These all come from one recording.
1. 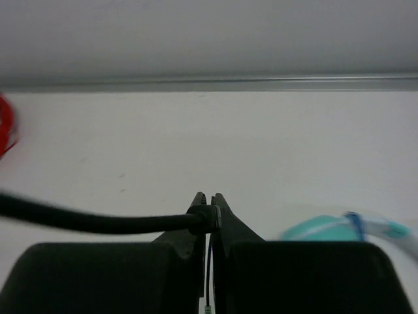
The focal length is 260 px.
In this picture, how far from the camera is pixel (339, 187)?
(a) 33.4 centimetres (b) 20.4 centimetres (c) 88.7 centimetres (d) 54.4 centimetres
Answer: (a) 33.4 centimetres
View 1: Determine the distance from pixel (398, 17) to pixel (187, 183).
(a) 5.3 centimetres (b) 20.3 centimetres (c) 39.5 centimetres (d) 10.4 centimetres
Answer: (c) 39.5 centimetres
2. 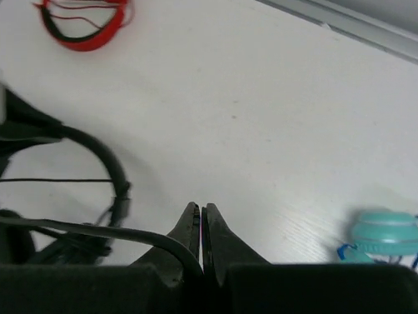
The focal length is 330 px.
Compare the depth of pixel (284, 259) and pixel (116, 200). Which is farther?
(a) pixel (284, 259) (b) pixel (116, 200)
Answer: (a) pixel (284, 259)
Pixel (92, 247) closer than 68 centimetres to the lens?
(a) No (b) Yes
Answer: (b) Yes
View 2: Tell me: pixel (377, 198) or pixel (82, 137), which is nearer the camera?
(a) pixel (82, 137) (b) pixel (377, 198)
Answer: (a) pixel (82, 137)
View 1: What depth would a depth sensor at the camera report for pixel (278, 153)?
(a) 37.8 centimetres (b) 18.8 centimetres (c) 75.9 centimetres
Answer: (a) 37.8 centimetres
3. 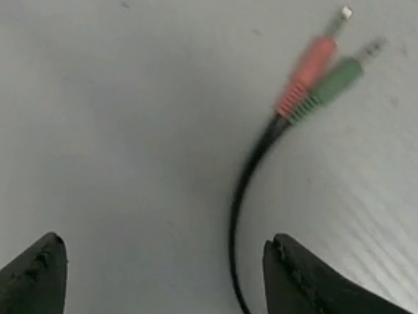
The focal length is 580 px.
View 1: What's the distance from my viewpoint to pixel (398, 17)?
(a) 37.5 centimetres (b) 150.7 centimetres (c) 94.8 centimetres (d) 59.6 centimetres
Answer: (a) 37.5 centimetres
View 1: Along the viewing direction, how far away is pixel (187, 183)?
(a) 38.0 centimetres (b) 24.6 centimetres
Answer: (a) 38.0 centimetres
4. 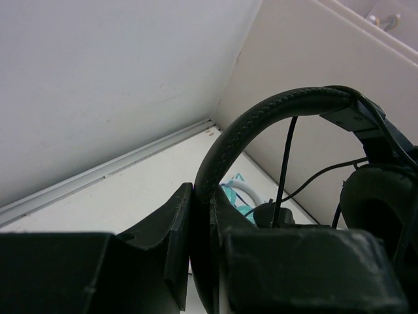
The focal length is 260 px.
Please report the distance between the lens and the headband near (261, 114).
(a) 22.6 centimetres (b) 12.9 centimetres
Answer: (b) 12.9 centimetres
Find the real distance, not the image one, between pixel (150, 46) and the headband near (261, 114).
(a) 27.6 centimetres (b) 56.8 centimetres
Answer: (b) 56.8 centimetres
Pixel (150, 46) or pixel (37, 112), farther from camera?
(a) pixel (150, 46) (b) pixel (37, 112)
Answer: (a) pixel (150, 46)
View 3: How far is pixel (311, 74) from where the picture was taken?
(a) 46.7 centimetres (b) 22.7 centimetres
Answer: (b) 22.7 centimetres
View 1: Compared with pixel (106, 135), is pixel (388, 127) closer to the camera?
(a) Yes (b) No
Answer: (a) Yes
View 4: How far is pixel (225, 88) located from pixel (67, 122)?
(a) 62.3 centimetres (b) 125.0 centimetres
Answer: (a) 62.3 centimetres
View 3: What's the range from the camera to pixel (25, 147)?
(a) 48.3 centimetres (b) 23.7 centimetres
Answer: (b) 23.7 centimetres
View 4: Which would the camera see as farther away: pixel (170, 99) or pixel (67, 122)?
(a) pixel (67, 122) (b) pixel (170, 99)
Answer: (b) pixel (170, 99)
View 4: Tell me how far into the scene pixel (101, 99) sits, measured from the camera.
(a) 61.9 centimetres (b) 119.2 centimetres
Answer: (a) 61.9 centimetres
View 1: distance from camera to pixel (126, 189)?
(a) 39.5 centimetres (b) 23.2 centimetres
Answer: (a) 39.5 centimetres
